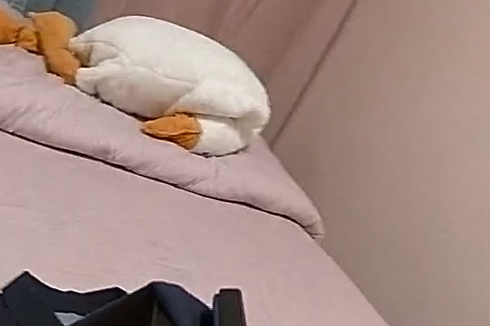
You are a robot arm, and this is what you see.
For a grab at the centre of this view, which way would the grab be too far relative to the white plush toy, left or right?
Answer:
Right
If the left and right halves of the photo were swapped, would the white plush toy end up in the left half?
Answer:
No
